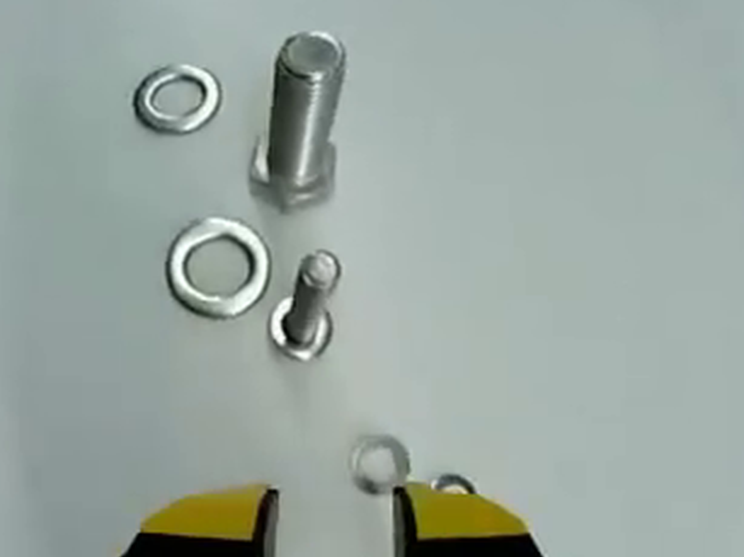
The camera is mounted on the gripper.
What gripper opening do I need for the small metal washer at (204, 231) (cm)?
3.5 centimetres
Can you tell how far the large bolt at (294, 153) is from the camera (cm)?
16.1 centimetres
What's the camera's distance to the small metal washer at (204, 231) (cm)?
17.8 centimetres
